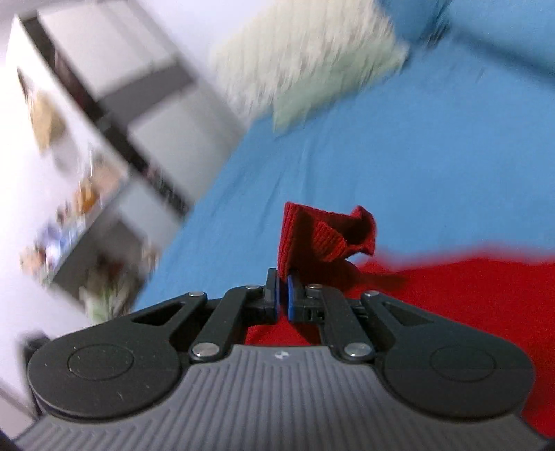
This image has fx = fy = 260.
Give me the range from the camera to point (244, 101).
approximately 137.3cm
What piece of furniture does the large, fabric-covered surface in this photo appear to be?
It appears to be a bed.
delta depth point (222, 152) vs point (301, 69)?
approximately 48.1cm
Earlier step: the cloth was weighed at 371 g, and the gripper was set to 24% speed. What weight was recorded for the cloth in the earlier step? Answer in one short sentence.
The cloth was recorded as weighing 371 g.
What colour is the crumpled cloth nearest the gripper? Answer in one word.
Red
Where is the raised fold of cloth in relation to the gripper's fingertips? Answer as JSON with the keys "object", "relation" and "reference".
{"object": "raised fold of cloth", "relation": "at", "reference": "gripper's fingertips"}
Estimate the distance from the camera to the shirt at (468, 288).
approximately 20.7cm
